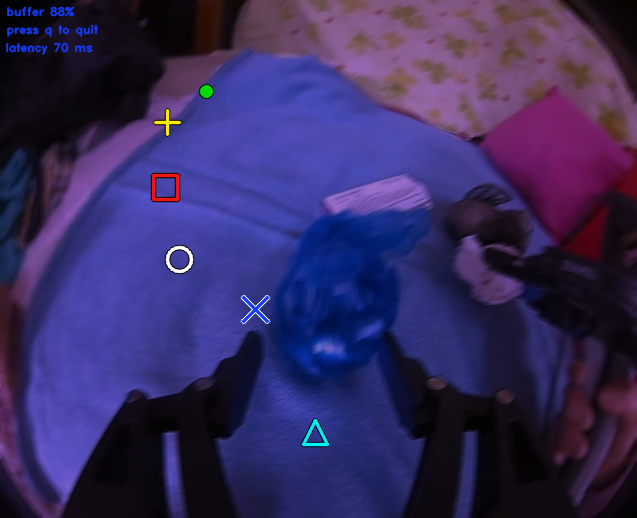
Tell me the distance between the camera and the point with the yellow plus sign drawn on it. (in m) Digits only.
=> 0.30
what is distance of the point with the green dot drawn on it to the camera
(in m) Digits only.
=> 0.32
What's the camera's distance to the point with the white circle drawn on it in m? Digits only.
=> 0.16
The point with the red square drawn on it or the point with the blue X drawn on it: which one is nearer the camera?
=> point with the blue X drawn on it
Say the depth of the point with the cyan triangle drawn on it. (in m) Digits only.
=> 0.12
